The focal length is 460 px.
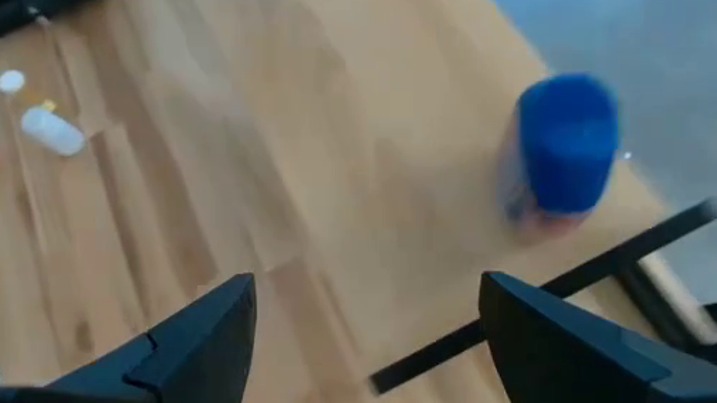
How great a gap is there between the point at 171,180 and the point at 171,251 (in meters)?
0.08

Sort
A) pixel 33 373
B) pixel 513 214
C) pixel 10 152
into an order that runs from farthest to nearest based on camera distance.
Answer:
pixel 10 152 → pixel 33 373 → pixel 513 214

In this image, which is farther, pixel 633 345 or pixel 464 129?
pixel 464 129

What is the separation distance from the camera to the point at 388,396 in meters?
0.40

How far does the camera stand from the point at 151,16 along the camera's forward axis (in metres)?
0.58

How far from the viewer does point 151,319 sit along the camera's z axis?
1.454 feet

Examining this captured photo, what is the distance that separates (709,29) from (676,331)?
4.875 ft

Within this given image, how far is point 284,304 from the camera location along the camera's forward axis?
1.440 ft

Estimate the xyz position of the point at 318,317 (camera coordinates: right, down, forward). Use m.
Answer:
(-0.038, 0.110, 0.432)

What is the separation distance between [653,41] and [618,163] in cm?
146.3

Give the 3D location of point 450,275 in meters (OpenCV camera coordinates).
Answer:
(0.055, 0.045, 0.281)

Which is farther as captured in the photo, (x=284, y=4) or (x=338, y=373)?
(x=338, y=373)

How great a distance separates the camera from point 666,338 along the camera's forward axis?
1.287ft

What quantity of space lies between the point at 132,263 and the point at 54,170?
0.535ft

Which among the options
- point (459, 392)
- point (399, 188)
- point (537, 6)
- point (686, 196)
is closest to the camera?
point (399, 188)

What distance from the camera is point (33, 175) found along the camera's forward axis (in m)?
0.52

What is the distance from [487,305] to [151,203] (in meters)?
0.46

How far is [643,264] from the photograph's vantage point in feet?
1.32

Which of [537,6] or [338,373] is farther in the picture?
[537,6]

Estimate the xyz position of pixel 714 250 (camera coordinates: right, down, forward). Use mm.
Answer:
(921, 128, 1232)

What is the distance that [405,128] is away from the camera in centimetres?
31.8

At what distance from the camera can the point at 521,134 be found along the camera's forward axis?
224 millimetres

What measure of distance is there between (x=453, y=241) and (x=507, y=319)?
0.20m
